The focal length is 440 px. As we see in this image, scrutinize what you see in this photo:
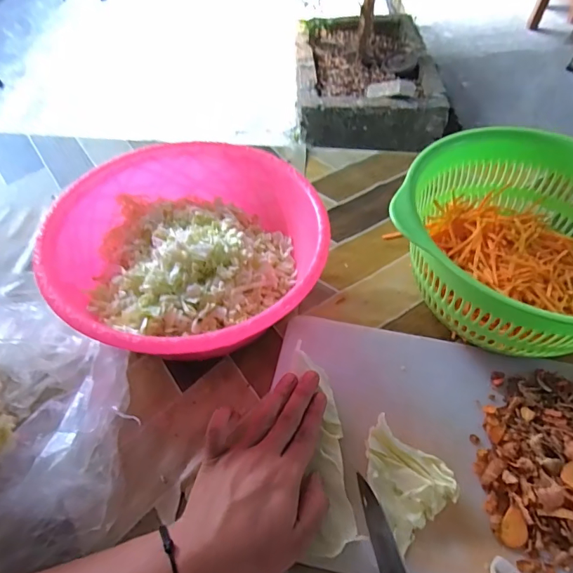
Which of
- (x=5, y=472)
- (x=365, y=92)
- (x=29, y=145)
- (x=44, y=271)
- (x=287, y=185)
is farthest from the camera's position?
(x=365, y=92)

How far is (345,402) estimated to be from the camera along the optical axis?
1.214ft

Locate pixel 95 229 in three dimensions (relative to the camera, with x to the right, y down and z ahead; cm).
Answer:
(-19.0, -5.6, 44.0)

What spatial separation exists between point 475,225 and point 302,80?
183.4 centimetres

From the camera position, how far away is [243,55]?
7.041ft

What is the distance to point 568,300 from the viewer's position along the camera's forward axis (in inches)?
15.46

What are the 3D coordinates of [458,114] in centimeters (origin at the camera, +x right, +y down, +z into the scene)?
(87.1, -87.1, 223.7)

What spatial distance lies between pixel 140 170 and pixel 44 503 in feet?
1.01

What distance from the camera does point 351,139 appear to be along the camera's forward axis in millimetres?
2013

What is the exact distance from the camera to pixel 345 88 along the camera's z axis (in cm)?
209.3

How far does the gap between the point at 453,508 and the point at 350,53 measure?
2.43m

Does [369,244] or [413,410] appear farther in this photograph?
[369,244]

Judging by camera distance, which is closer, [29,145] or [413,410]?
[413,410]

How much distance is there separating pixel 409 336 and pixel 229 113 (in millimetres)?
2087

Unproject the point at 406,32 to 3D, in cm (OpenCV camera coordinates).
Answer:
(64.5, -136.7, 238.3)

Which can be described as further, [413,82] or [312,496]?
[413,82]

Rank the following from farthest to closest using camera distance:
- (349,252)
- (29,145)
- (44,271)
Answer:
(29,145), (349,252), (44,271)

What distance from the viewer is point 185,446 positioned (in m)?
0.35

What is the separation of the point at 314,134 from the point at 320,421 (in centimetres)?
186.2

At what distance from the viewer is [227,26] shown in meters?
2.09

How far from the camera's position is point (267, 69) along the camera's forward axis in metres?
2.18

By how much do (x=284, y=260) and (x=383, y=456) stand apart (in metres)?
0.20

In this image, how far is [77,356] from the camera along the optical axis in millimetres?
369
